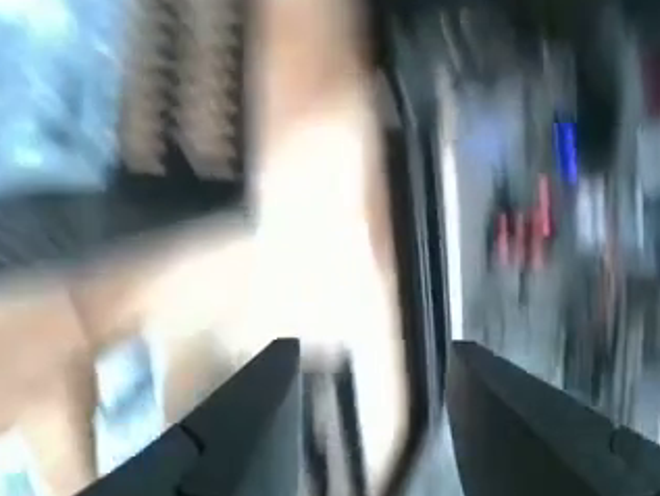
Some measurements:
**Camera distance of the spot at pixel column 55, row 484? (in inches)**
Its depth is about 8.7 in.

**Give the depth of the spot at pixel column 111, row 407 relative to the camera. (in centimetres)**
It's about 23.1 cm away.

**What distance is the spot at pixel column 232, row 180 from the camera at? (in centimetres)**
Close to 21.5 cm.

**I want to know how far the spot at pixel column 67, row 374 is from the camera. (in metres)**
It's 0.221 m away.

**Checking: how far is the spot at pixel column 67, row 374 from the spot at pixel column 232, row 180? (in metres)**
Roughly 0.085 m in a straight line.

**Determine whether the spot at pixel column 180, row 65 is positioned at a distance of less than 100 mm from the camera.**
no

